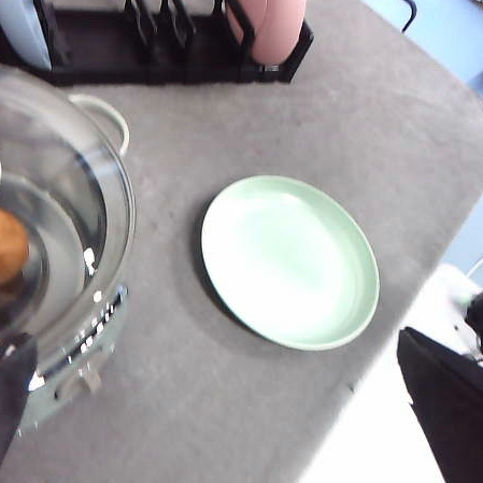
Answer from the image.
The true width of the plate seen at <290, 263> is 20.8 cm.
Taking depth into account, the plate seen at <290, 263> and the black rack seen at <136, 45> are 34.8 cm apart.
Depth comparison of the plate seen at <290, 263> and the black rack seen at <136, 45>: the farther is the black rack.
